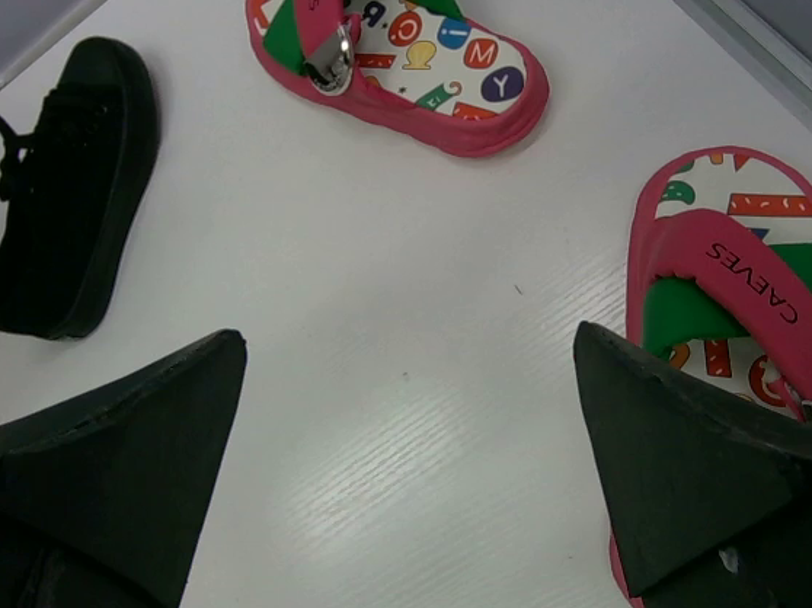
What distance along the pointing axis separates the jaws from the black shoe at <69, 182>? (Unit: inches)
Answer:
9.6 in
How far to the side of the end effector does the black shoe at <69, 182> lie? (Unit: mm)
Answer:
263 mm left
